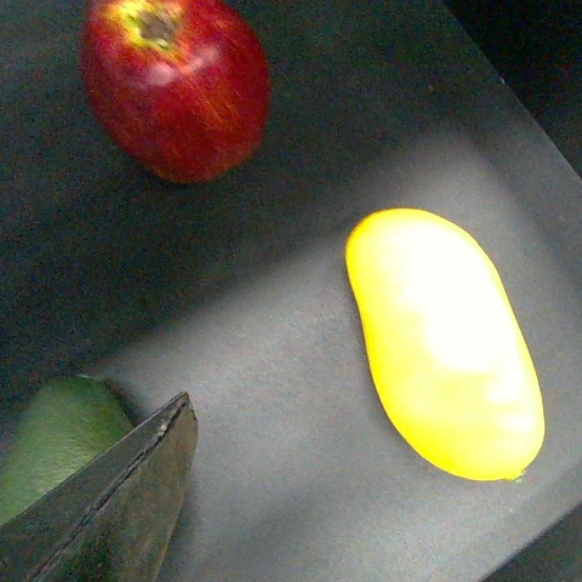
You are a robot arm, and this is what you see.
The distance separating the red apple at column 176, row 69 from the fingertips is 0.138 metres.
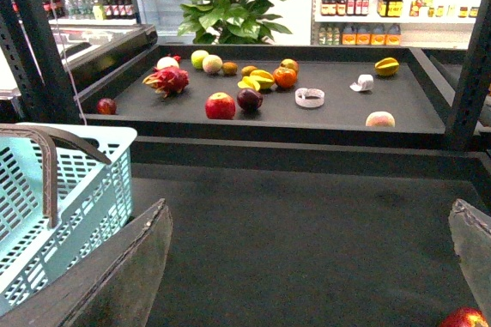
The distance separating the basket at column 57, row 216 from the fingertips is 0.434 metres.
